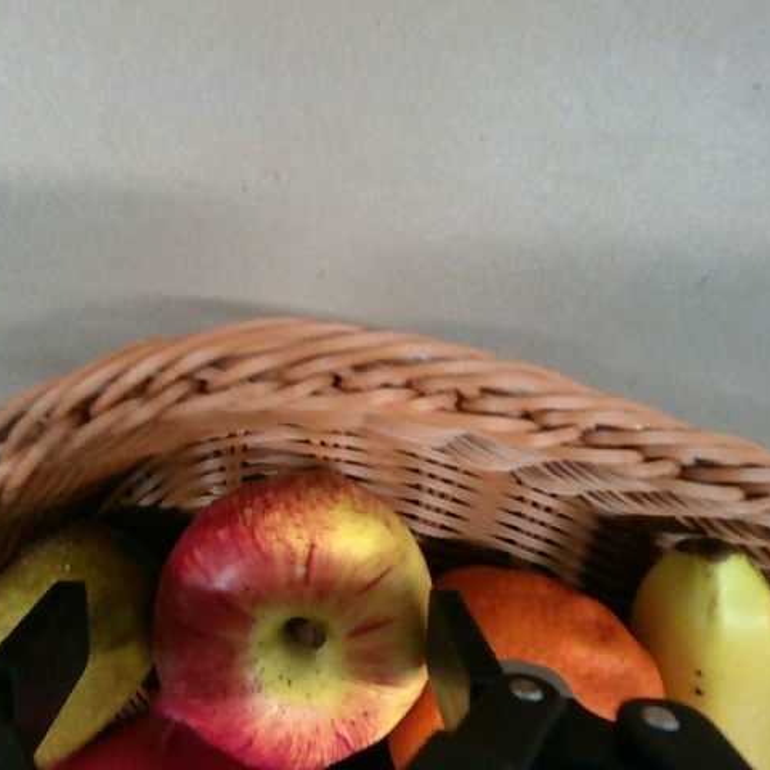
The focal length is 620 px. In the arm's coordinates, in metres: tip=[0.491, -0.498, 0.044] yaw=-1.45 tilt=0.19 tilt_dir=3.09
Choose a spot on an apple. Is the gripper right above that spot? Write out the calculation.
Apple: pixel (291, 620)
Spot straight below the gripper: (256, 626)
Gap right in the image ≈ 0.011 m
Gap up in the image ≈ 0.012 m
Image right, in the arm's axes = (cos(yaw), sin(yaw)) = (cos(-1.45), sin(-1.45)) = (0.121, -0.993)
Image up, in the arm's axes = (-sin(yaw), cos(yaw)) = (0.993, 0.121)
Move = gap right × image right + gap up × image up = 0.011 × (0.121, -0.993) + 0.012 × (0.993, 0.121) = (0.013, -0.009) m
Target = tip + move = (0.491, -0.498) + (0.013, -0.009) = (0.504, -0.507) m
Length of the move = √(0.013² + (-0.009)²) = 0.016 m
Lined up (within 0.02 m)? 0.016 < 0.02, so yes
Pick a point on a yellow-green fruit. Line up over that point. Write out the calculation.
Yellow-green fruit: pixel (116, 623)
Spot straight below the gripper: (256, 626)
Gap right in the image ≈ -0.035 m
Gap up in the image ≈ 0.006 m
Image right, in the arm's axes = (cos(yaw), sin(yaw)) = (cos(-1.45), sin(-1.45)) = (0.121, -0.993)
Image up, in the arm's axes = (-sin(yaw), cos(yaw)) = (0.993, 0.121)
Move = gap right × image right + gap up × image up = -0.035 × (0.121, -0.993) + 0.006 × (0.993, 0.121) = (0.002, 0.035) m
Target = tip + move = (0.491, -0.498) + (0.002, 0.035) = (0.493, -0.463) m
Length of the move = √(0.002² + 0.035²) = 0.035 m
Lined up before moving (within 0.02 m)? 0.035 ≥ 0.02, so no
